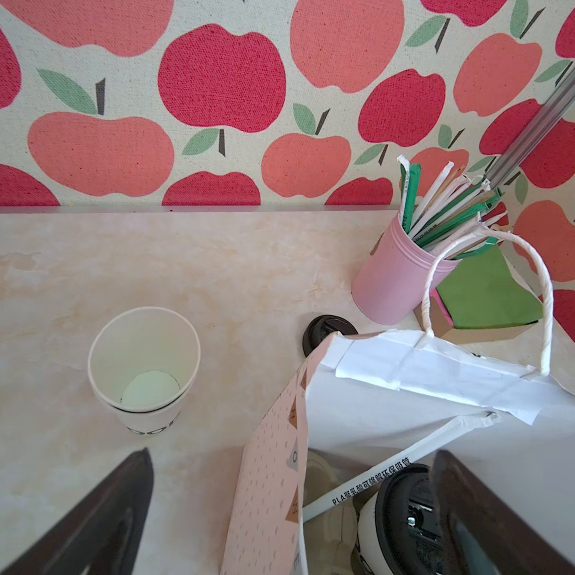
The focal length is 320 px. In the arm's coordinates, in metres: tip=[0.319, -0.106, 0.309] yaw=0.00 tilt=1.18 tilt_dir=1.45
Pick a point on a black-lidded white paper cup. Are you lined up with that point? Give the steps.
Black-lidded white paper cup: pixel (397, 523)
Where the gripper would land if it went straight down: (204, 537)
Error right in the picture ≈ 0.135 m
Error up in the picture ≈ 0.003 m
Picture right, in the arm's axes = (cos(yaw), sin(yaw)) = (cos(0.00), sin(0.00)) = (1.000, 0.000)
Picture up, in the arm's axes = (-sin(yaw), cos(yaw)) = (0.000, 1.000)
Move = error right × picture right + error up × picture up = 0.135 × (1.000, 0.000) + 0.003 × (0.000, 1.000) = (0.135, 0.003) m
Goal = tip + move = (0.319, -0.106) + (0.135, 0.003) = (0.454, -0.103) m
Length of the move = √(0.135² + 0.003²) = 0.135 m
Lined up (within 0.02 m)? 0.135 ≥ 0.02, so no
